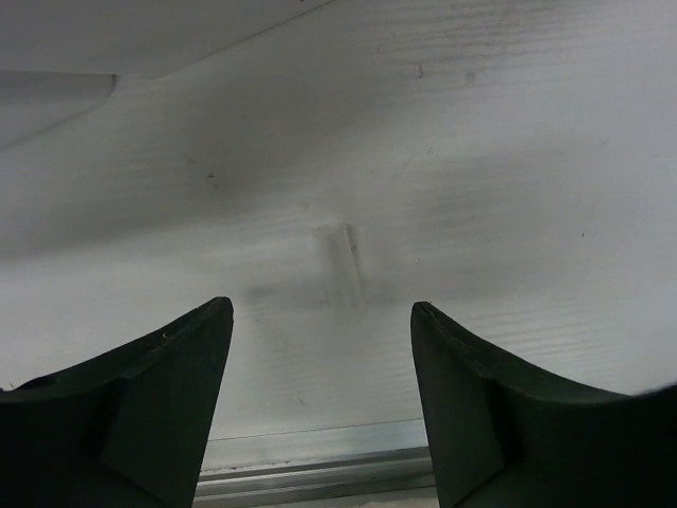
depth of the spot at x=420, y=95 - 14.0 centimetres
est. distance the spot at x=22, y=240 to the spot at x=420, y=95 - 15.5 centimetres
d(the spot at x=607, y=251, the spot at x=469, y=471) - 12.4 centimetres
